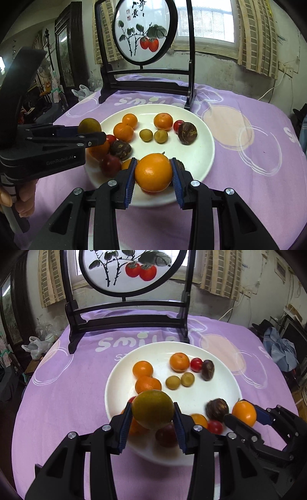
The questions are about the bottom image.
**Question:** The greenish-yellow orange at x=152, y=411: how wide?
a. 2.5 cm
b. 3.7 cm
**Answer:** b

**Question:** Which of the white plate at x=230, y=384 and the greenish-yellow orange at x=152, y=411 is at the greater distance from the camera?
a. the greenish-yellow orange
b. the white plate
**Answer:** b

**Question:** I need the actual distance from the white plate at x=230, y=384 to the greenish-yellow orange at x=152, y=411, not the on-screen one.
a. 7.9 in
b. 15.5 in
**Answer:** a

